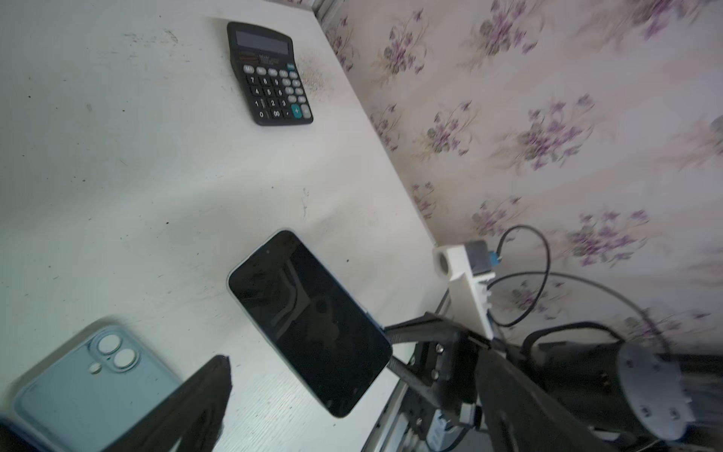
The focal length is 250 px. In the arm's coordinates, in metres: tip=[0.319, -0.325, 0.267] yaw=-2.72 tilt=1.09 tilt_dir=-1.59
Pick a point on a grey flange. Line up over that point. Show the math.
Grey flange: pixel (645, 387)
Where the gripper would land: (202, 365)
Gap right in the picture ≈ 0.220 m
Gap up in the picture ≈ -0.014 m
Picture right, in the arm's axes = (cos(yaw), sin(yaw)) = (cos(-2.72), sin(-2.72)) = (-0.912, -0.409)
Picture up, in the arm's axes = (-sin(yaw), cos(yaw)) = (0.409, -0.912)
Move = gap right · picture right + gap up · picture up = 0.220 · (-0.912, -0.409) + (-0.014) · (0.409, -0.912) = (-0.206, -0.077) m
New position = tip + move = (0.319, -0.325) + (-0.206, -0.077) = (0.113, -0.402) m
Distance to move = √((-0.206)² + (-0.077)²) = 0.220 m
Lined up before the move (within 0.02 m)? 0.220 ≥ 0.02, so no
